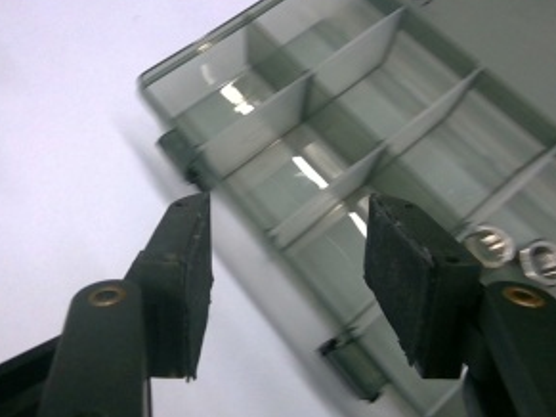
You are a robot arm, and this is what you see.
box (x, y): column 423, row 144
